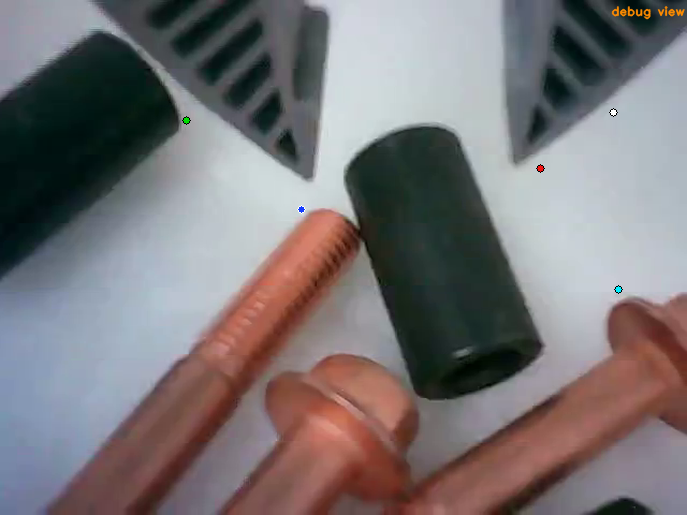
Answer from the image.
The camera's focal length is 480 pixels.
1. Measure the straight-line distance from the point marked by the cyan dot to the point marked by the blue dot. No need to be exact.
approx. 11 cm
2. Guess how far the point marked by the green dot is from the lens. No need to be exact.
approx. 16 cm
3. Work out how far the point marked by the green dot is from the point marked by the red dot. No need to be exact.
approx. 12 cm
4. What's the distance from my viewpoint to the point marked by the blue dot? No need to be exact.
approx. 17 cm
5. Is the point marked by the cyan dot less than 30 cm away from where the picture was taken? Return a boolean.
true
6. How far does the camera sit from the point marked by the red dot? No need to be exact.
approx. 15 cm
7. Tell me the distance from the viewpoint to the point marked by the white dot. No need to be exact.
approx. 15 cm
